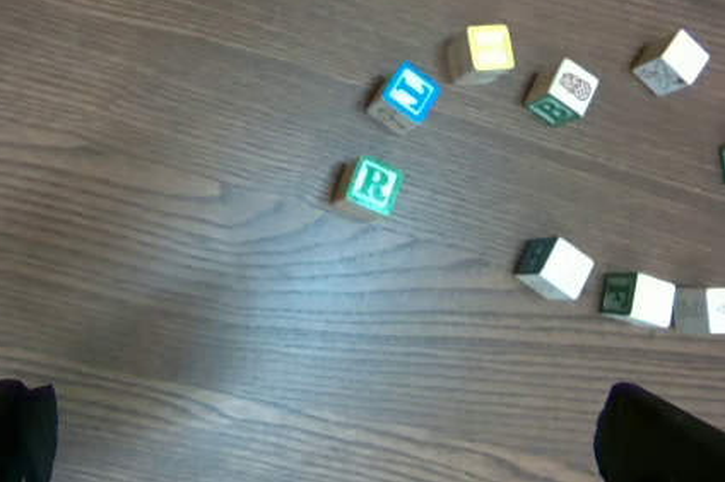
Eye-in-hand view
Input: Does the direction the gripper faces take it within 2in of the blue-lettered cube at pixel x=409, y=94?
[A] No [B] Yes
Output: A
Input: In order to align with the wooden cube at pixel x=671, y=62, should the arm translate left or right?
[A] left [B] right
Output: B
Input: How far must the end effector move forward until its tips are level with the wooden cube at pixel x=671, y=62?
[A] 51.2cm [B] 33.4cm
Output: B
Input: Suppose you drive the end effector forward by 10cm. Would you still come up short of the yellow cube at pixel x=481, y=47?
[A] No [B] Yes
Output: B
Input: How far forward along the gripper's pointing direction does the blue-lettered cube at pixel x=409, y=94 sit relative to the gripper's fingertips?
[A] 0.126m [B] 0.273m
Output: B
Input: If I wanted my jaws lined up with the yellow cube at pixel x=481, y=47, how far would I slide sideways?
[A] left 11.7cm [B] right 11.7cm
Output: B
